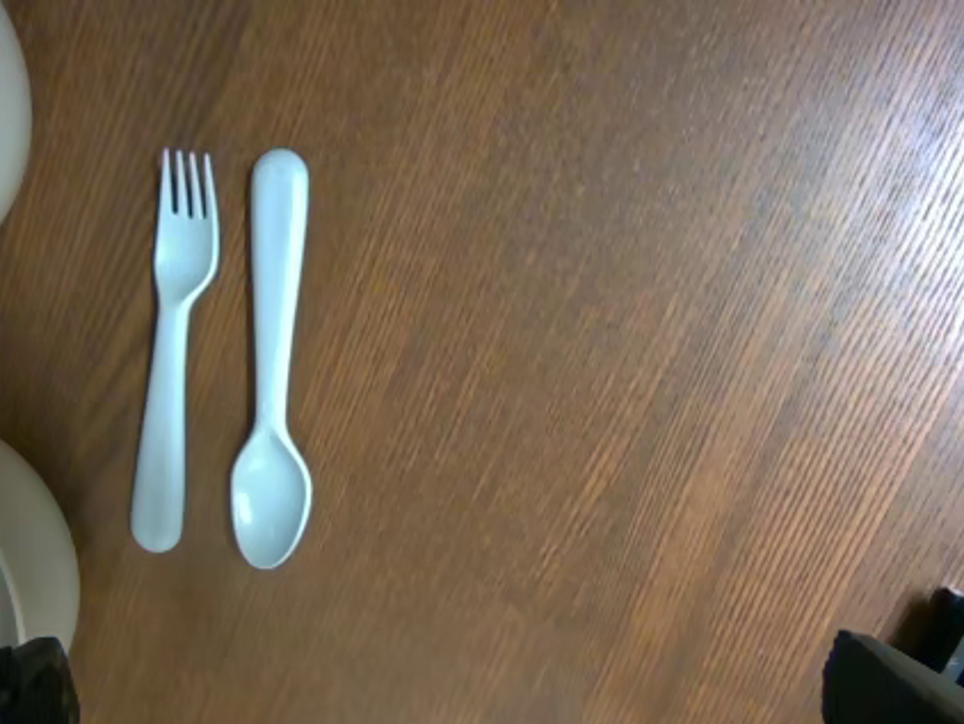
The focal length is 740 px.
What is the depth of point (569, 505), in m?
0.290
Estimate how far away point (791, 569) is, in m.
0.282
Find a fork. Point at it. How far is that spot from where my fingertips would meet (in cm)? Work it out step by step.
Where the fingertips would meet: pixel (428, 680), depth ~ 9.5 cm
Fork: pixel (186, 259), depth ~ 28.9 cm
Ahead = object depth - fingertip depth = 28.9 - 9.5 = 19.4 cm
Right of the fingertips ~ -9.5 cm
Down from the fingertips ~ -9.3 cm
Straight-line distance = sqrt(ahead**2 + right**2 + down**2) = sqrt(19.4**2 + (-9.5)**2 + (-9.3)**2) = 23.5 cm
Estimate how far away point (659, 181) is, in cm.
26.7
